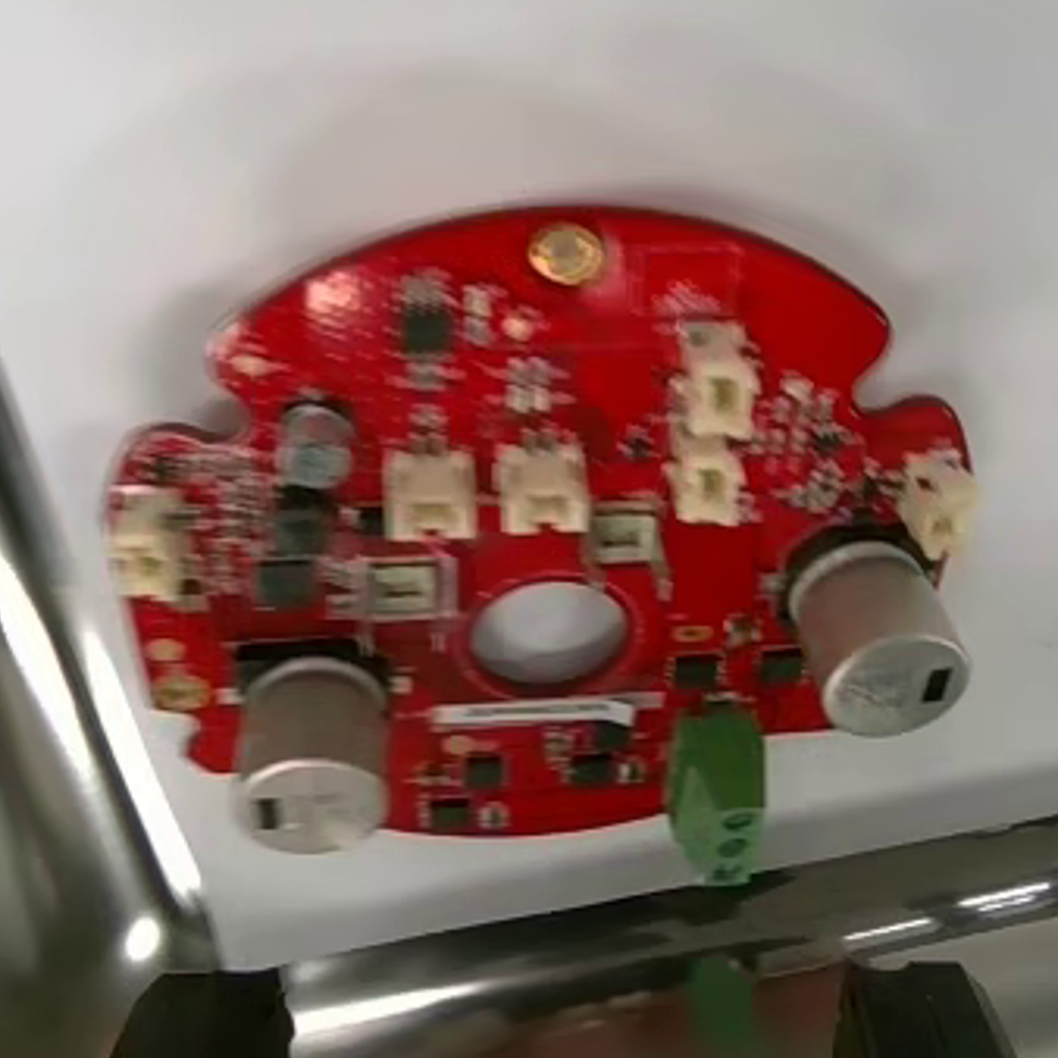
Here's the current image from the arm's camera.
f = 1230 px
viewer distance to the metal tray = 0.170 metres.
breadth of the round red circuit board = 0.091 metres.
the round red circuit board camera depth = 0.132 metres.
